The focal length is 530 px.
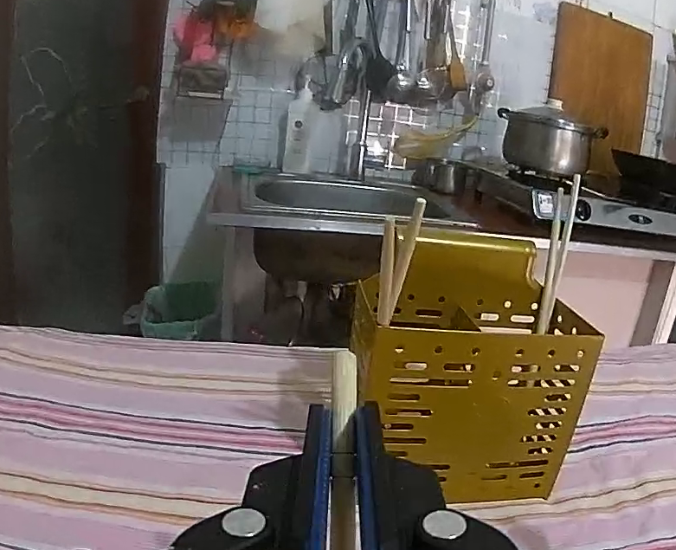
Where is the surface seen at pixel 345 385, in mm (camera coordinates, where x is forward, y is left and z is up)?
(127, -2, -27)

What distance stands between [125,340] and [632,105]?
1.869 metres

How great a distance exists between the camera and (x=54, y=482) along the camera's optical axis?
0.294 metres

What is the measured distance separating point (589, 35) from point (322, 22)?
935 mm

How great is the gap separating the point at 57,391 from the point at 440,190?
132.2cm

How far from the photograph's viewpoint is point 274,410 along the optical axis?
1.356ft

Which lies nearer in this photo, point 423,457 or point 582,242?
point 423,457

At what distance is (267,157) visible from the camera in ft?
5.095

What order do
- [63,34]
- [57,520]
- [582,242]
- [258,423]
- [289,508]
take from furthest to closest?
[63,34]
[582,242]
[258,423]
[57,520]
[289,508]

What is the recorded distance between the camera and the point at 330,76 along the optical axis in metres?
1.409

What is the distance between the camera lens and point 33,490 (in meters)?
0.282

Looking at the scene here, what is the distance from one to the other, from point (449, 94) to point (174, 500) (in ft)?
4.821

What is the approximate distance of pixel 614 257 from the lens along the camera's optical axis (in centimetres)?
127.4

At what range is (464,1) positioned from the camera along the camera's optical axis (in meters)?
1.481

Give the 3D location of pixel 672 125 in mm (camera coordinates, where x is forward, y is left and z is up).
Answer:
(1728, -1299, 591)

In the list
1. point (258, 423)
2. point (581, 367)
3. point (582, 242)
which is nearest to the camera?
point (581, 367)

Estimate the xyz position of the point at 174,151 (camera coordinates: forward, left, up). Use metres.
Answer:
(1.510, 0.485, 0.369)

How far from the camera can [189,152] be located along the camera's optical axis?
4.984 feet

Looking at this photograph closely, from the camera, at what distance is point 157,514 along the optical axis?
28.9 centimetres

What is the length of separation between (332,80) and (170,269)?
29.87 inches

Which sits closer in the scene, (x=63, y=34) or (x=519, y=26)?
(x=63, y=34)

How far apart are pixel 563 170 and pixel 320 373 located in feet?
3.509

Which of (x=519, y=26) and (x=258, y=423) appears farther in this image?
(x=519, y=26)
